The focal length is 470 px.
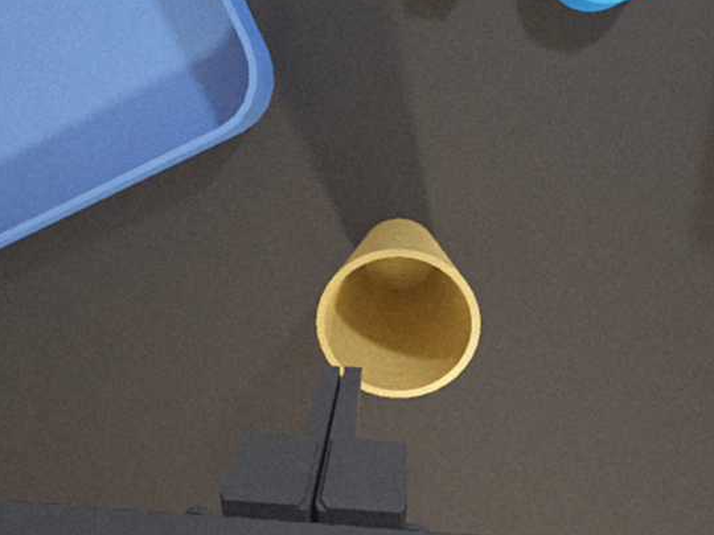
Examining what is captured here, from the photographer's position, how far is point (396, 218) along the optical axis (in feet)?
0.904

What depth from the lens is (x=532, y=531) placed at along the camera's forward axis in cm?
34.0

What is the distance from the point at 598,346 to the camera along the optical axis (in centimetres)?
29.0

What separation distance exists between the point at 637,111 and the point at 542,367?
0.160 m

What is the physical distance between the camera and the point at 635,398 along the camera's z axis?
0.980 ft

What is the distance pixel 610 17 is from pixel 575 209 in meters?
0.099

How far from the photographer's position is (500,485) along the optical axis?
12.96 inches

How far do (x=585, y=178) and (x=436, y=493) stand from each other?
0.235m

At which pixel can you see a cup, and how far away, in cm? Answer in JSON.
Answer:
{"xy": [398, 313], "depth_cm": 26.0}

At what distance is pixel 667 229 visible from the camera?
0.863ft

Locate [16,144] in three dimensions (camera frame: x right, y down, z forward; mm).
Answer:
(-195, -71, 279)

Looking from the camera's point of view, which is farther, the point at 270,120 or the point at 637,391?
the point at 637,391

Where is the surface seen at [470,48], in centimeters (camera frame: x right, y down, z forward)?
(5.9, -11.5, 24.3)

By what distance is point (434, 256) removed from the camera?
181 mm

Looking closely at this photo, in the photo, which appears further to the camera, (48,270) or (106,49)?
(48,270)

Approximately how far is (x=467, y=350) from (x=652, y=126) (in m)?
0.168

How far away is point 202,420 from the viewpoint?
13.12 inches
